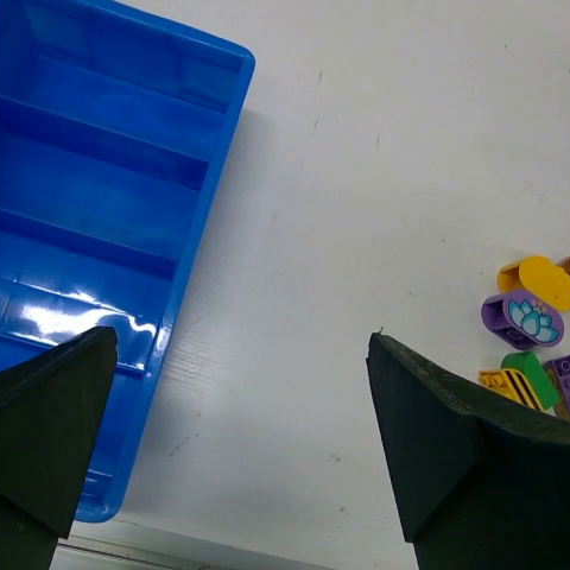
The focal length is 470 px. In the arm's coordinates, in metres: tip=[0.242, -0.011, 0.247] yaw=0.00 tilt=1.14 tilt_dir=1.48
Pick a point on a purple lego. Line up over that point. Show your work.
Purple lego: at (514, 315)
Spot straight below the gripper: (195, 381)
Offset right in the image: about 0.271 m
Offset up in the image: about 0.059 m
Image right, in the arm's axes = (cos(yaw), sin(yaw)) = (cos(0.00), sin(0.00)) = (1.000, 0.000)
Image up, in the arm's axes = (-sin(yaw), cos(yaw)) = (0.000, 1.000)
Move = offset right * image right + offset up * image up = 0.271 * (1.000, 0.000) + 0.059 * (0.000, 1.000) = (0.271, 0.059) m
New position = tip + move = (0.242, -0.011) + (0.271, 0.059) = (0.513, 0.048) m
Length of the move = sqrt(0.271^2 + 0.059^2) = 0.277 m
Lined up before moving (within 0.02 m)? 0.277 >= 0.02, so no
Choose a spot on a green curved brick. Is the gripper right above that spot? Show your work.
Green curved brick: at (525, 362)
Spot straight below the gripper: (195, 381)
Offset right in the image: about 0.277 m
Offset up in the image: about 0.019 m
Image right, in the arm's axes = (cos(yaw), sin(yaw)) = (cos(0.00), sin(0.00)) = (1.000, 0.000)
Image up, in the arm's axes = (-sin(yaw), cos(yaw)) = (0.000, 1.000)
Move = offset right * image right + offset up * image up = 0.277 * (1.000, 0.000) + 0.019 * (0.000, 1.000) = (0.277, 0.019) m
New position = tip + move = (0.242, -0.011) + (0.277, 0.019) = (0.519, 0.008) m
Length of the move = sqrt(0.277^2 + 0.019^2) = 0.278 m
Lined up (within 0.02 m)? 0.278 >= 0.02, so no
